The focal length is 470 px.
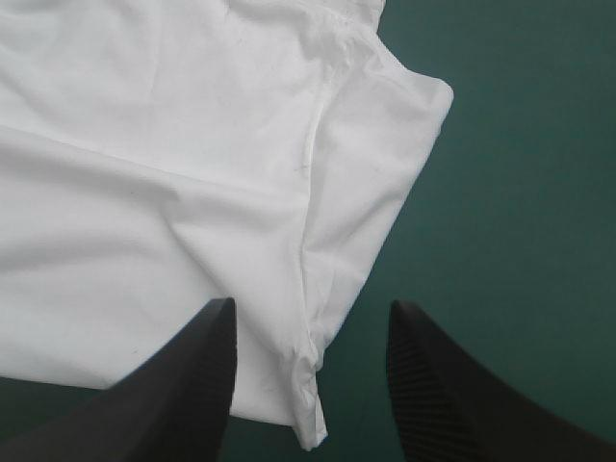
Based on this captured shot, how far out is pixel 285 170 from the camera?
329mm

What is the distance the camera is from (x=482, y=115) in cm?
33.3

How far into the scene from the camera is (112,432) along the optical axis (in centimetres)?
6.5

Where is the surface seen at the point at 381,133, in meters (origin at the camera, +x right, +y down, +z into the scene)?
(0.052, -0.052, 0.330)

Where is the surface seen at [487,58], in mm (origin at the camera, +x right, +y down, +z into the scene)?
(127, -106, 338)

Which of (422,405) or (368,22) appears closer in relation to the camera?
(422,405)

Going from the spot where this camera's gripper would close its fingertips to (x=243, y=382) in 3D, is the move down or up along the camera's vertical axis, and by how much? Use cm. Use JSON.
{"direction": "down", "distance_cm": 8.2}

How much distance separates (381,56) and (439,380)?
0.29 meters

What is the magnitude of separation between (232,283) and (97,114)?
0.501 feet

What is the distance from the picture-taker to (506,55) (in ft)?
1.11

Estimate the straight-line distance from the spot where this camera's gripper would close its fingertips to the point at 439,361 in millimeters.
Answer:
41

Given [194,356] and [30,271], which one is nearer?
[194,356]

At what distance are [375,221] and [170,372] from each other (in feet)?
0.82

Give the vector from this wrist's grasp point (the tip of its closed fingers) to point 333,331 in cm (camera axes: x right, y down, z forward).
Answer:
(1.6, 4.9, 19.3)

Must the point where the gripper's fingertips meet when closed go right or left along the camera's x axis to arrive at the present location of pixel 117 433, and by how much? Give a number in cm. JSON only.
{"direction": "left", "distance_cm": 2.7}

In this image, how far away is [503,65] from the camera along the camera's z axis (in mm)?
337

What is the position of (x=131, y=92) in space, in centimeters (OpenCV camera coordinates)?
(-12.4, -8.2, 33.8)

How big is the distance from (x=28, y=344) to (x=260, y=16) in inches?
10.84

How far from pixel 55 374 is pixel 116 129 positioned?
0.558ft

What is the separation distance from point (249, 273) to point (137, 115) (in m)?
0.14

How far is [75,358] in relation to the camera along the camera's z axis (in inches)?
12.55

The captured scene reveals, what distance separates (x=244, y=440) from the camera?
31.4 centimetres

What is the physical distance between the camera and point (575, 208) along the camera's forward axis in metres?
0.33

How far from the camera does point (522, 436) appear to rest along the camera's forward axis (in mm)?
66

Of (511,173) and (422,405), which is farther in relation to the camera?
(511,173)
